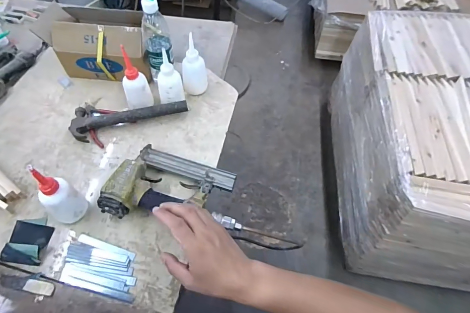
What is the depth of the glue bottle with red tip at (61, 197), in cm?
53.3
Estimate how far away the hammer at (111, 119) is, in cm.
71.8
